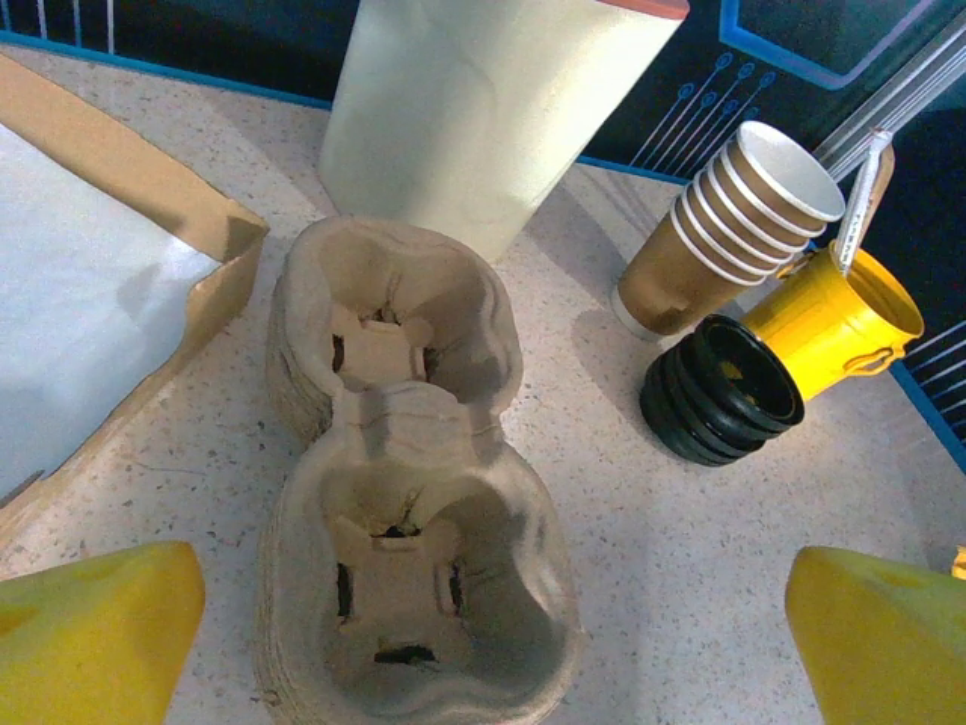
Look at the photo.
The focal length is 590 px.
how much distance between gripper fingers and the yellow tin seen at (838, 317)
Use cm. 43.7
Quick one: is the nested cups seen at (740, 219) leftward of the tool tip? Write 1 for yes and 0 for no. 0
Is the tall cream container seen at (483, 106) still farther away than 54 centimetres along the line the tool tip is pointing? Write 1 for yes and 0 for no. 0
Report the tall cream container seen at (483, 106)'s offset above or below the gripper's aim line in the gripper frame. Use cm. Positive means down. -5.4
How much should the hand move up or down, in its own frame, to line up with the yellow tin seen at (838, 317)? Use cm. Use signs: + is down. 9.6
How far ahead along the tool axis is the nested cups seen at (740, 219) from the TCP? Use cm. 30.8
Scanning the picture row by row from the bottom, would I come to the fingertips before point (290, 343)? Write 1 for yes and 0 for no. 1
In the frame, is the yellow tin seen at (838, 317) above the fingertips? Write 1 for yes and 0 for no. 1
